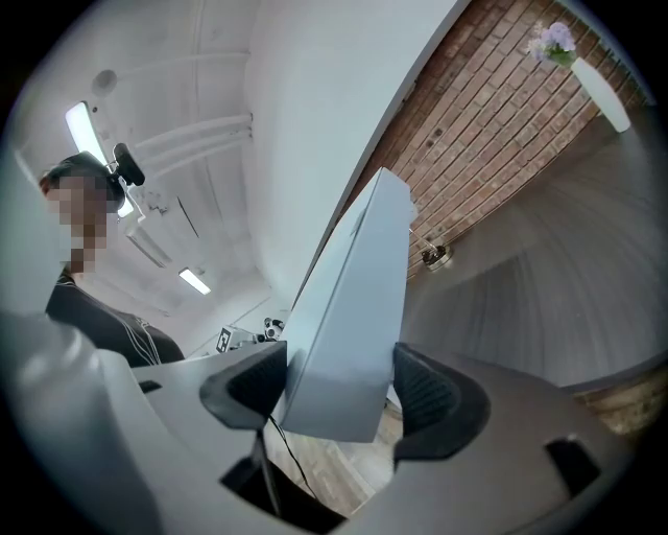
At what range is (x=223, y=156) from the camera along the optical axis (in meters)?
1.53

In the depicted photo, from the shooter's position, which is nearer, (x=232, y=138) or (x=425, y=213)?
(x=425, y=213)

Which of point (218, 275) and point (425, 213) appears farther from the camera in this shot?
point (218, 275)

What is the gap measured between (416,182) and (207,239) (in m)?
3.25

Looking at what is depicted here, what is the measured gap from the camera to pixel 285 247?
212.0 centimetres

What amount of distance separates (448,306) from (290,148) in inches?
57.35

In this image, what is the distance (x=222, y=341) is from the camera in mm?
269

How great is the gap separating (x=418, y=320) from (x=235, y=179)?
273.7cm

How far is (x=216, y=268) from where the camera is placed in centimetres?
318.5

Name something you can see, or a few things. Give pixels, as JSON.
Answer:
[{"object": "folder", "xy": [350, 312]}]

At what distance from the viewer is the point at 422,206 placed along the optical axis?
0.81 meters

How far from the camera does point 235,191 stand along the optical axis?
2111 mm

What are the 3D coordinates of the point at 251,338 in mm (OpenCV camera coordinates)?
(-187, 155, 308)

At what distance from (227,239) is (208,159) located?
1.70 m

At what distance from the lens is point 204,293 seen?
297.6 cm

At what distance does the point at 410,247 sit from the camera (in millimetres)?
1000

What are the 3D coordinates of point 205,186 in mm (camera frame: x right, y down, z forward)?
(-1811, -1132, 1672)

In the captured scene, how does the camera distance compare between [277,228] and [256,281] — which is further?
[256,281]
